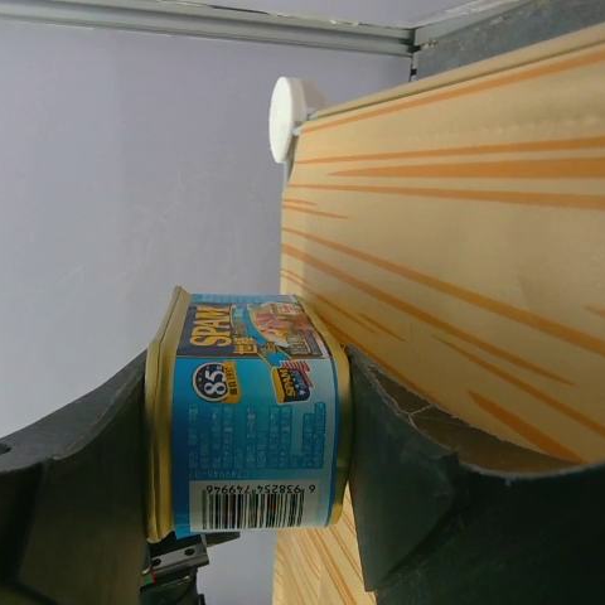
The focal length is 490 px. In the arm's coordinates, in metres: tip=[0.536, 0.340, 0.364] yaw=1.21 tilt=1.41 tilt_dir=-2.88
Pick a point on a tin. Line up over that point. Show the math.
Tin: at (250, 403)
Where the gripper would land: (354, 357)
Error right in the image ~ 0.034 m (measured in the arm's xy plane; from this camera angle, the point appears left of the landing spot)
Error up in the image ~ -0.008 m
Image right, in the arm's axes = (cos(yaw), sin(yaw)) = (cos(1.21), sin(1.21)) = (0.353, 0.936)
Image up, in the arm's axes = (-sin(yaw), cos(yaw)) = (-0.936, 0.353)
Move = error right * image right + error up * image up = 0.034 * (0.353, 0.936) + (-0.008) * (-0.936, 0.353) = (0.019, 0.029) m
Goal = tip + move = (0.536, 0.340) + (0.019, 0.029) = (0.555, 0.369) m
Distance to move = sqrt(0.019**2 + 0.029**2) = 0.035 m
Lined up before moving (within 0.02 m)? 0.035 >= 0.02, so no
